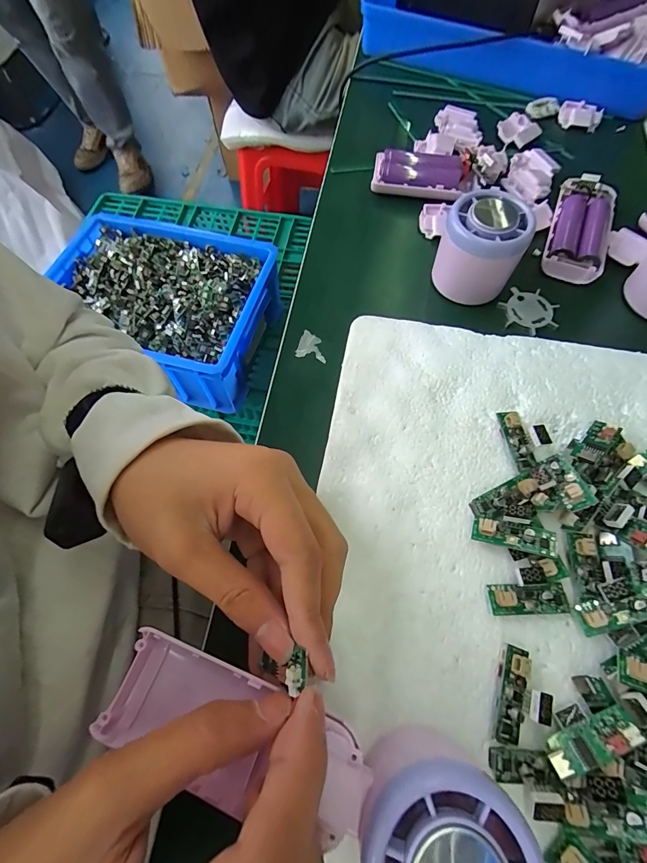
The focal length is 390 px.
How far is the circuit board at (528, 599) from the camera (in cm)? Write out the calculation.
Edges: (488, 600), (567, 598)
Actual size ≈ 3.9 cm
Apparent size = √((567 − 488)² + (600 − 598)²) = 79 px
Depth = focal length × actual size / apparent size = 390 × 3.9 / 79 = 19.3 cm
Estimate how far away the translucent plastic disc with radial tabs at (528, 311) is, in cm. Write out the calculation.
Edges: (497, 305), (559, 305)
Actual size ≈ 4.5 cm
Apparent size = 559 − 497 = 62 px
Depth = focal length × actual size / apparent size = 390 × 4.5 / 62 = 28.3 cm
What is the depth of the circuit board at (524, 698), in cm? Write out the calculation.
Edges: (525, 650), (517, 745)
Actual size ≈ 4.3 cm
Apparent size = √((525 − 517)² + (745 − 650)²) = 95 px
Depth = focal length × actual size / apparent size = 390 × 4.3 / 95 = 17.7 cm
